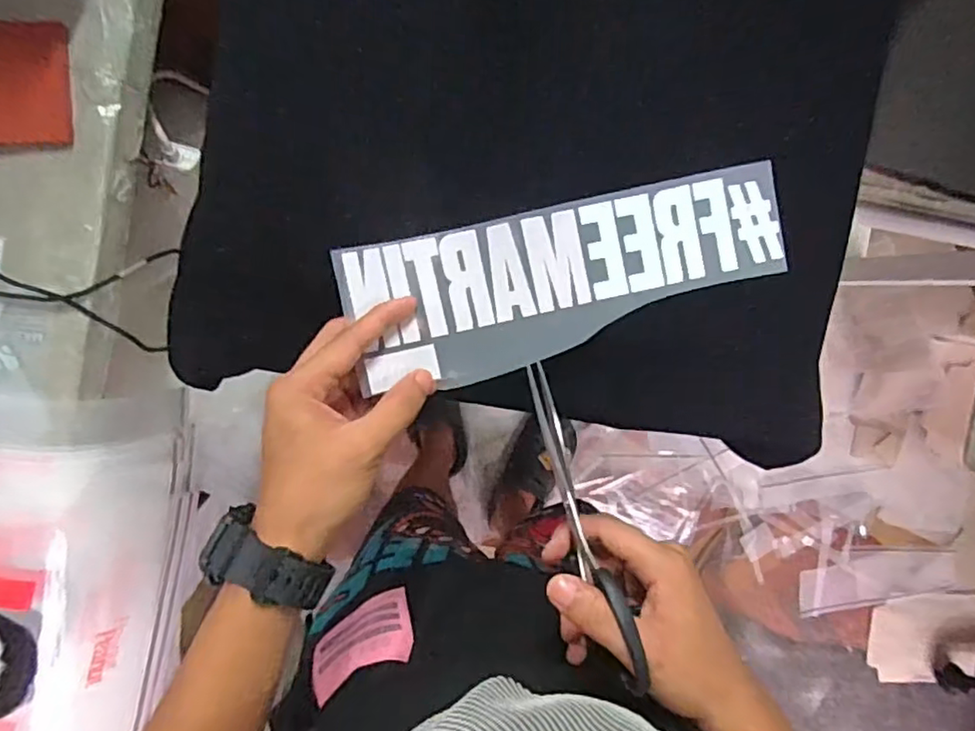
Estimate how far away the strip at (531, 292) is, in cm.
38.5
